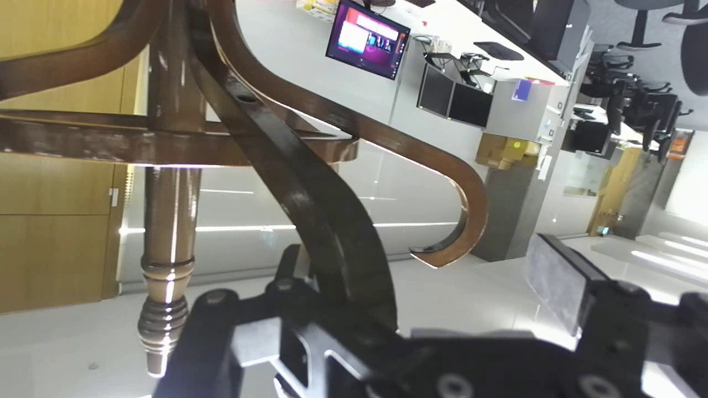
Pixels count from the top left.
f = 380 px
Q: I'd like the distance from the camera to the spot at pixel (539, 26).
(a) 10.0 ft
(b) 2.6 ft
(c) 1.3 ft
(d) 5.1 ft
A: a
Q: Distance between the spot at pixel (580, 233) and the spot at pixel (45, 97) please
(a) 40.4 ft
(b) 6.4 ft
(c) 21.8 ft
(d) 11.8 ft
A: c
Q: How far into the scene is the spot at pixel (474, 265), counting from the camera?
(a) 6.5 ft
(b) 13.5 ft
A: b
Q: What depth does the camera see the spot at pixel (45, 97) at?
(a) 11.0 ft
(b) 3.1 ft
(c) 20.7 ft
(d) 5.8 ft
A: d
Q: How much extra distance from the camera does the spot at pixel (580, 233) have compared with the spot at pixel (498, 251)?
(a) 4.4 ft
(b) 2.2 ft
(c) 3.1 ft
(d) 6.2 ft
A: a
Q: Camera distance of the spot at pixel (374, 129)?
(a) 1.0 ft
(b) 1.4 ft
(c) 1.9 ft
A: a
